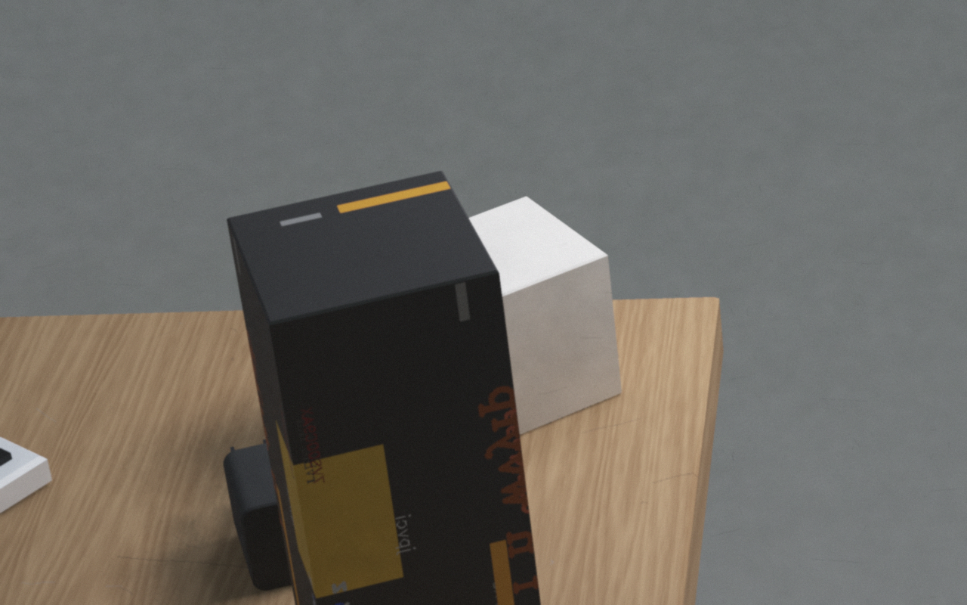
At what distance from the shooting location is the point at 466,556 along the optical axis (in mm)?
940

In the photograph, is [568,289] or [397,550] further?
[568,289]

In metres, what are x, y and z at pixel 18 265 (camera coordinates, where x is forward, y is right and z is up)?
(3.191, -0.511, 0.040)

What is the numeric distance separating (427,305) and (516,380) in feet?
0.779

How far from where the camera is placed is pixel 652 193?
10.406 ft

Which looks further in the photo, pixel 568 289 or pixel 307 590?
pixel 568 289

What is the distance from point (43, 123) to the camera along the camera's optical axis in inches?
137.43

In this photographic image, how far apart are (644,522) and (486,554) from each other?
149 mm

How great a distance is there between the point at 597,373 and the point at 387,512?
0.237 meters

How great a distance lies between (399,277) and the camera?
896 mm

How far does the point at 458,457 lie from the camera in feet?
3.023

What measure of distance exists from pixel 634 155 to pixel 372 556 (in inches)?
92.29

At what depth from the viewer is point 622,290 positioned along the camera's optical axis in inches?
118.20

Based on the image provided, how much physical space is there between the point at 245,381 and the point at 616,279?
6.042ft

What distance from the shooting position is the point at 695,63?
11.273 ft

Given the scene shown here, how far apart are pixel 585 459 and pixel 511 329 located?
0.190ft

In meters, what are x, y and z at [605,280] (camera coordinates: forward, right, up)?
(1.128, 0.047, 0.008)

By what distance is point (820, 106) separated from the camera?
330.6 centimetres

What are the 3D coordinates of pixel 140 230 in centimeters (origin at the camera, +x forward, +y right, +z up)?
(323.1, -38.2, 8.0)

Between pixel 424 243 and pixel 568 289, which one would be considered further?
pixel 568 289

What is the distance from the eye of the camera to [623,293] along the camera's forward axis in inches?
117.98
